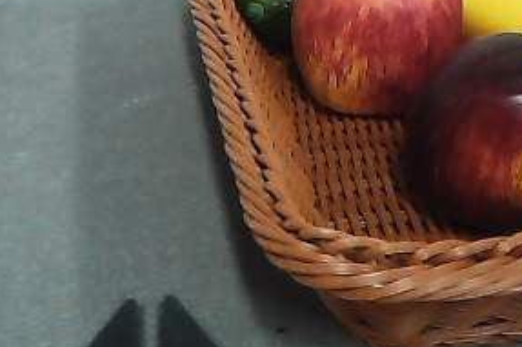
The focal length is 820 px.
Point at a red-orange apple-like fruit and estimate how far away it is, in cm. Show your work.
Pixel: (379, 0)
Edge pixels: (293, 27), (461, 27)
Span in the image = 461 - 293 = 168 px
Physical span ≈ 6.6 cm
Depth = focal length · physical span / span in the image = 820 · 6.6 / 168 = 32.2 cm
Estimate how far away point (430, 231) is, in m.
0.297
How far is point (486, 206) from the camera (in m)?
0.276
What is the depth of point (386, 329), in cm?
24.5
